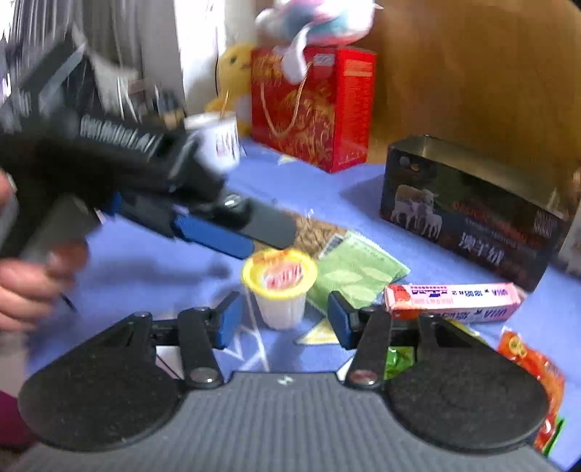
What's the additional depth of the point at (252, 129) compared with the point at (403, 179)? 27.5cm
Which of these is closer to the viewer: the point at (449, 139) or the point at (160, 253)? the point at (160, 253)
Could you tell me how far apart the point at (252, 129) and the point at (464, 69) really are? 40.3cm
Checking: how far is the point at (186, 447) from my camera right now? 3.5cm
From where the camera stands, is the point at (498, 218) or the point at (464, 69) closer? the point at (498, 218)
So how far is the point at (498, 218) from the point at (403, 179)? 9.7cm
